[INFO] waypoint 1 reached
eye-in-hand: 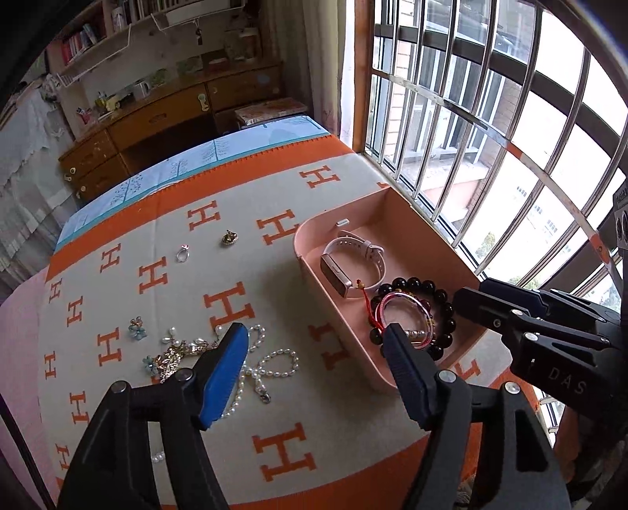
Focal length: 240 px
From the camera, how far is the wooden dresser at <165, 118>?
76.8 cm
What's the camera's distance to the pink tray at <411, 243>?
25.0 cm
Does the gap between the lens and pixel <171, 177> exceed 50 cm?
no
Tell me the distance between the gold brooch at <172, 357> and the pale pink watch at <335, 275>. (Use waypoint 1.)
18.0 cm
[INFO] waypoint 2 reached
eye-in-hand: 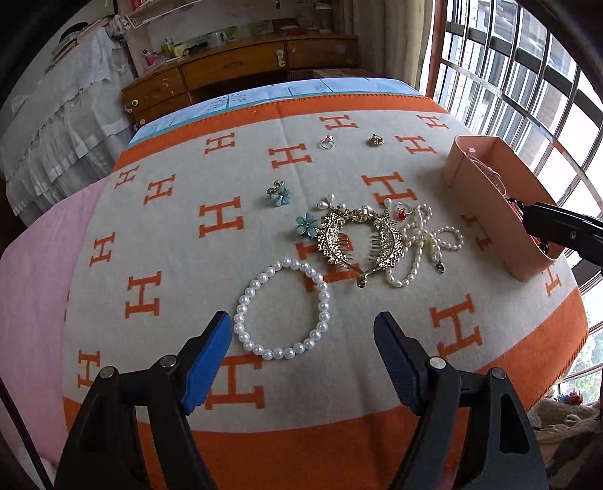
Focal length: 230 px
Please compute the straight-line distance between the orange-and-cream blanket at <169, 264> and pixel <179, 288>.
3.0 cm
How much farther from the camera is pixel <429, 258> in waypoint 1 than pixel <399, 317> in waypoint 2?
7.8 cm
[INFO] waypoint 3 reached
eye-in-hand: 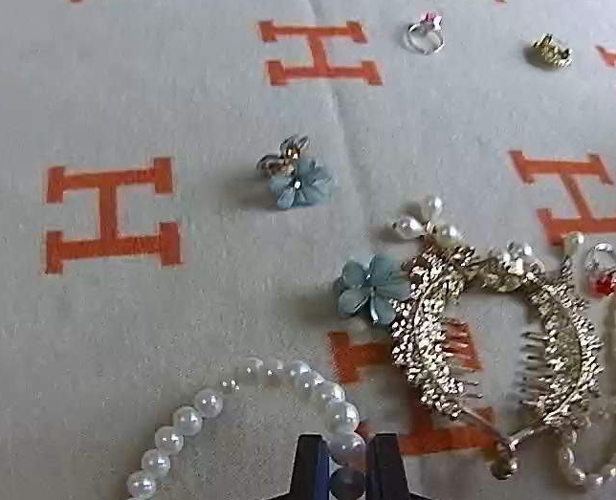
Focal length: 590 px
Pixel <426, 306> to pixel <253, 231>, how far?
6.1 cm
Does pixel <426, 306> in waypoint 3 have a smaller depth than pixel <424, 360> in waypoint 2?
no
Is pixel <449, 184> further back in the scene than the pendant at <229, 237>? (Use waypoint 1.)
yes
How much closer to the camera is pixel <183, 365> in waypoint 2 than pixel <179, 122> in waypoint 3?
14.3 cm
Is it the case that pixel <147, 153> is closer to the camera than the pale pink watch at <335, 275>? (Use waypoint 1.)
no
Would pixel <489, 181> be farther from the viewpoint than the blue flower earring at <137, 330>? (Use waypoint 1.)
yes
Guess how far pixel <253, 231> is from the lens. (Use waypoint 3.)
19.2 cm
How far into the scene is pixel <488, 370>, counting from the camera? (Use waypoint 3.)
17.4 cm
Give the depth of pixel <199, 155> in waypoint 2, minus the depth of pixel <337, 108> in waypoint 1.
-33.7 cm
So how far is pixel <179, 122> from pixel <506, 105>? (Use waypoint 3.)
13.5 cm
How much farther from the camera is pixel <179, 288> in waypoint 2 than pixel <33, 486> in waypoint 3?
3.8 cm
